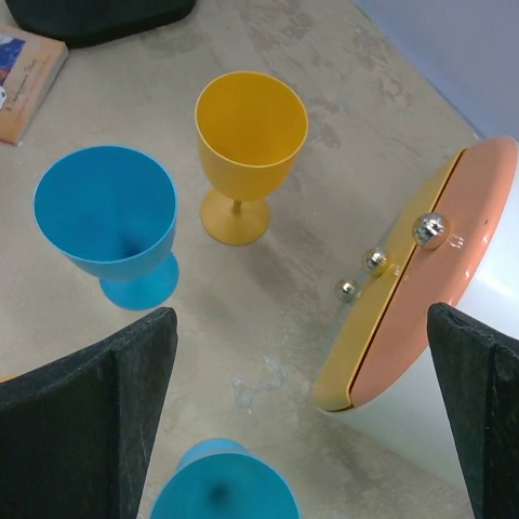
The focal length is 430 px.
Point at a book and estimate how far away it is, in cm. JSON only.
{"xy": [4, 67], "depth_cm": 44.5}
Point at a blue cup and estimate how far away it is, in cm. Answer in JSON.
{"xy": [105, 204], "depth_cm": 32.3}
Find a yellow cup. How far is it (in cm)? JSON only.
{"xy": [252, 121], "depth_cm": 35.9}
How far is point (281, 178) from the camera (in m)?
0.337
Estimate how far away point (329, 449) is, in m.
0.408
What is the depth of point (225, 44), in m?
0.531
